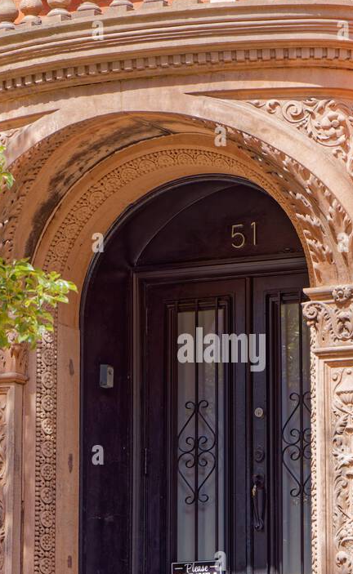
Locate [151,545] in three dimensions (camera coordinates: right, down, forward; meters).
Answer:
(-0.18, 1.83, 12.20)

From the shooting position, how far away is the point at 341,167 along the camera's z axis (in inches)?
431

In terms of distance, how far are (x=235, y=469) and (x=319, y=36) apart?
121 inches

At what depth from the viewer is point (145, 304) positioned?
1270 centimetres

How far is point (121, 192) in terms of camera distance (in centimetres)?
1235

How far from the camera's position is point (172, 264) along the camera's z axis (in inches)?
496

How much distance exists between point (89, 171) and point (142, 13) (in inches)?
52.7

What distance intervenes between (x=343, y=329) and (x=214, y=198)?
2.16m

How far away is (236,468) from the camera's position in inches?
472

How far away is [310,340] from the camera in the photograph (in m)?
11.4

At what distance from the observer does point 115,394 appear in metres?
12.4

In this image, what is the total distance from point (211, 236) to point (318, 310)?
183 centimetres

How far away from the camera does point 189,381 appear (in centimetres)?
1239

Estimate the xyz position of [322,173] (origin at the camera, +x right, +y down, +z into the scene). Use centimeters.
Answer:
(92, -71, 1092)

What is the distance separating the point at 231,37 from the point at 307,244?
1.39 meters

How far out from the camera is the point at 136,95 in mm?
11312

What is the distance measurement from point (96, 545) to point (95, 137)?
111 inches

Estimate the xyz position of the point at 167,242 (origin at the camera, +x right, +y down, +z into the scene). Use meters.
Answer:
(-0.07, -0.32, 12.69)
